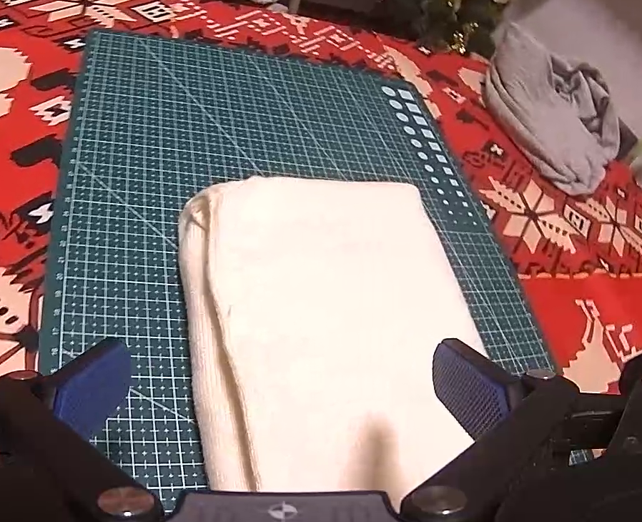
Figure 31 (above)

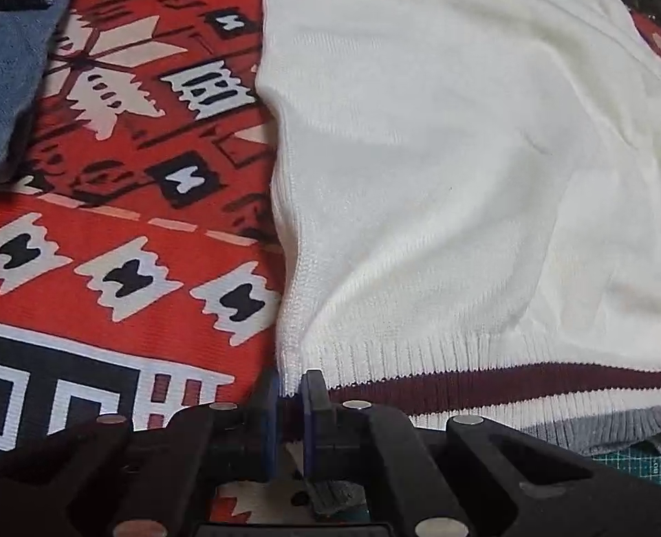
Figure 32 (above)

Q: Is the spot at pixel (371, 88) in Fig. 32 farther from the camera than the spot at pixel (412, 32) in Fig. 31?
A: No.
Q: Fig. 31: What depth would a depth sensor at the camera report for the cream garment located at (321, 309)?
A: About 8.8 inches.
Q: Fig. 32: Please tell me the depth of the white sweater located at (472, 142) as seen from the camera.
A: About 9.6 inches.
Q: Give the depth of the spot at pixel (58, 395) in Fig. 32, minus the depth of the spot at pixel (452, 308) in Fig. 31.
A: -4.2 inches.
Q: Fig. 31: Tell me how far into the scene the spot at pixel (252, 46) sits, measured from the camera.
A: About 17.2 inches.
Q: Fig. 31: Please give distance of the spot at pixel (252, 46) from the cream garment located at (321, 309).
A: About 12.0 inches.
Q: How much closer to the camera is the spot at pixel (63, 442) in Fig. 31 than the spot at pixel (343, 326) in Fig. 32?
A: 4.0 inches.
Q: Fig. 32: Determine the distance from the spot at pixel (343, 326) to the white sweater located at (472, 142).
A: About 5.0 inches.
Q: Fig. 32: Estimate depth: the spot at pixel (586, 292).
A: About 9.2 inches.
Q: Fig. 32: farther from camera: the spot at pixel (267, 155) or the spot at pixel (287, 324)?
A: The spot at pixel (267, 155).
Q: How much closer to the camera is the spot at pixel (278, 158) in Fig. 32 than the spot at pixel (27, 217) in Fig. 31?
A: 1.7 inches.
